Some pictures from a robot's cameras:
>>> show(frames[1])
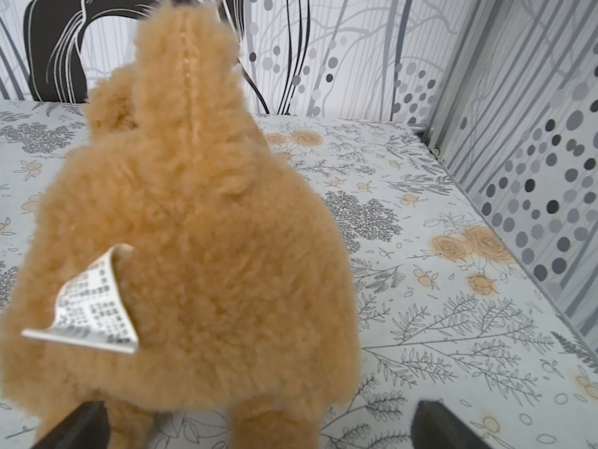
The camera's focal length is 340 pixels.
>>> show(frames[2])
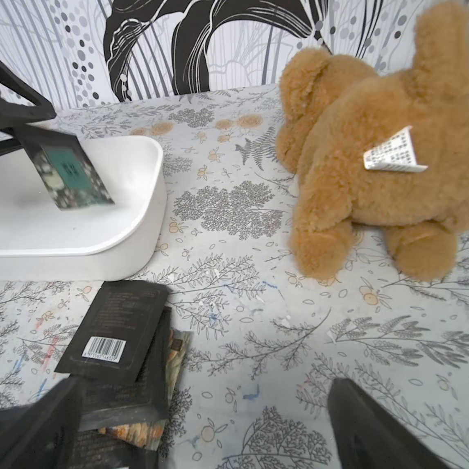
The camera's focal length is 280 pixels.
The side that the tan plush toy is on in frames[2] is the right.
